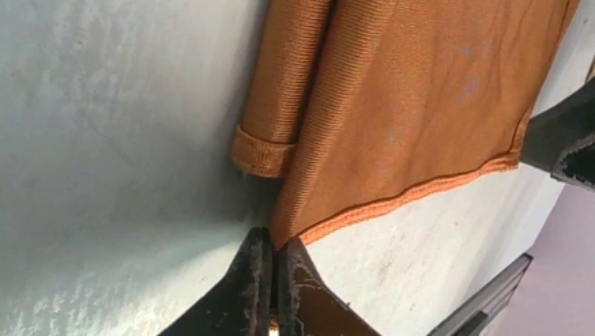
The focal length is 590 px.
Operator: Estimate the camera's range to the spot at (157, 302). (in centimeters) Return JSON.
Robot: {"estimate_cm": 14}
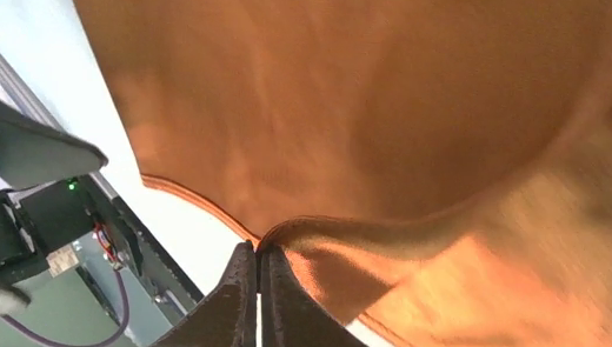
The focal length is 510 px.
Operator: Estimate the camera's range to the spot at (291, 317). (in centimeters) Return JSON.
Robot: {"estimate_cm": 9}
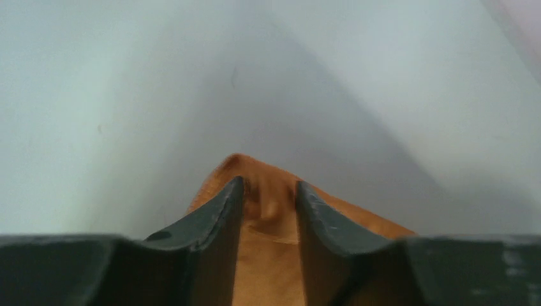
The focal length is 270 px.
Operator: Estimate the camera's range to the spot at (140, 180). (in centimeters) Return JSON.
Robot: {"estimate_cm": 25}
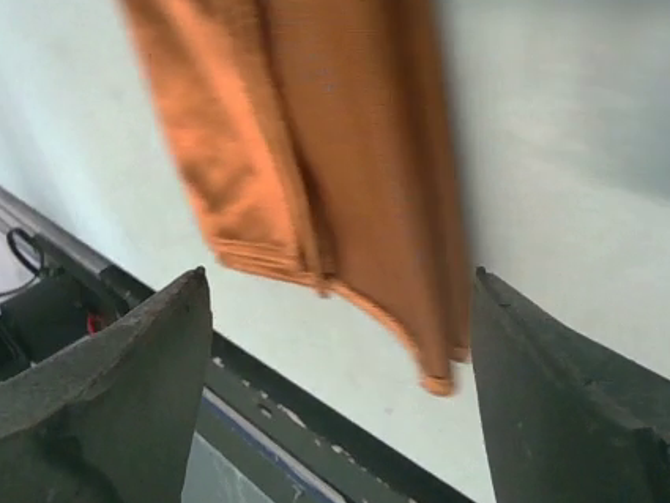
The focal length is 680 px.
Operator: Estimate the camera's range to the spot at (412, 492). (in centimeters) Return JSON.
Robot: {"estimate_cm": 31}
